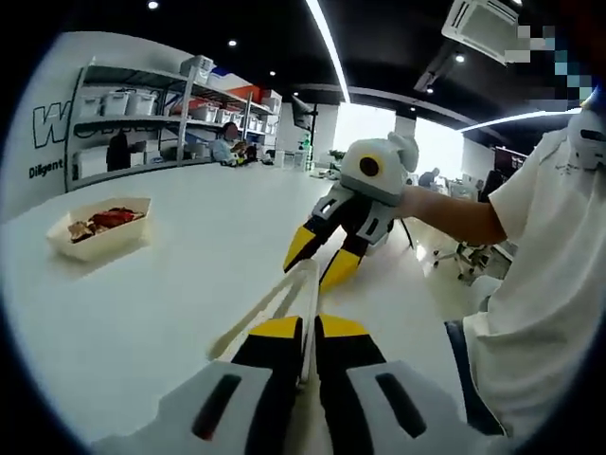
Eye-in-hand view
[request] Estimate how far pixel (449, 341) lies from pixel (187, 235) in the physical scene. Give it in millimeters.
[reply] 328 mm
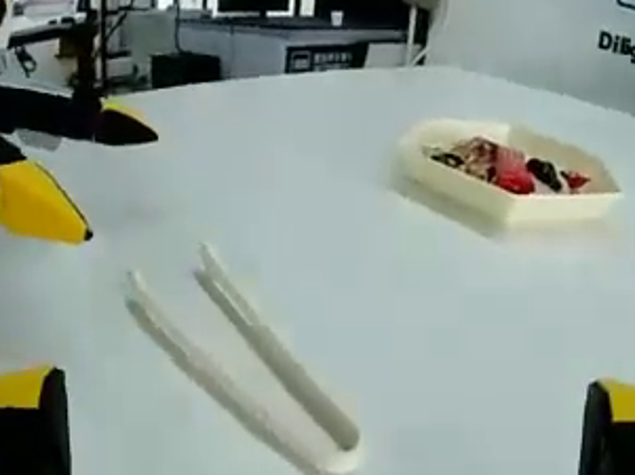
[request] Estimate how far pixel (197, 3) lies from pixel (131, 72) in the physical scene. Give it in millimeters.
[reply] 1779 mm
